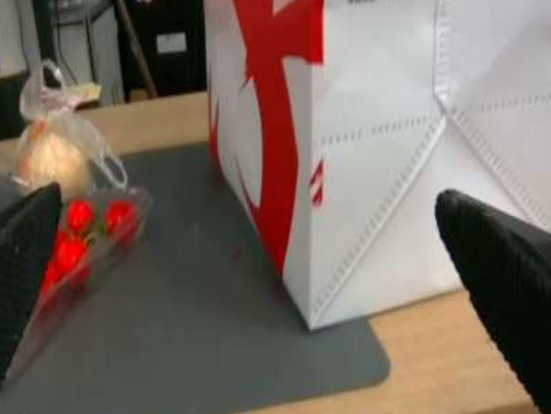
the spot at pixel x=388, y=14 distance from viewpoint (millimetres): 262
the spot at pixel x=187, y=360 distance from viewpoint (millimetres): 291
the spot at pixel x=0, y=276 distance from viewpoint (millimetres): 83
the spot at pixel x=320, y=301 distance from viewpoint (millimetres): 298
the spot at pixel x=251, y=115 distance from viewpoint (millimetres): 334
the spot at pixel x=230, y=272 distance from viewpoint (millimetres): 367
